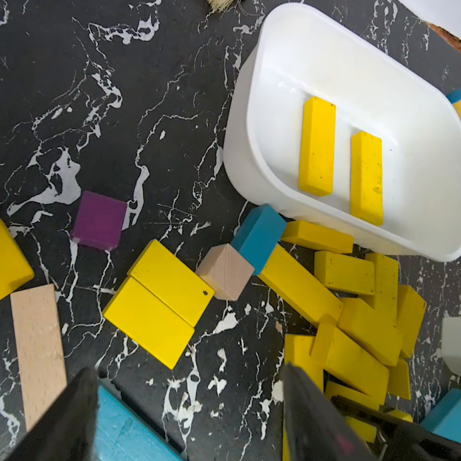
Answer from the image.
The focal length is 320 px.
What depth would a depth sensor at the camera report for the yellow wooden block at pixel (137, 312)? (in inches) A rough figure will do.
9 inches.
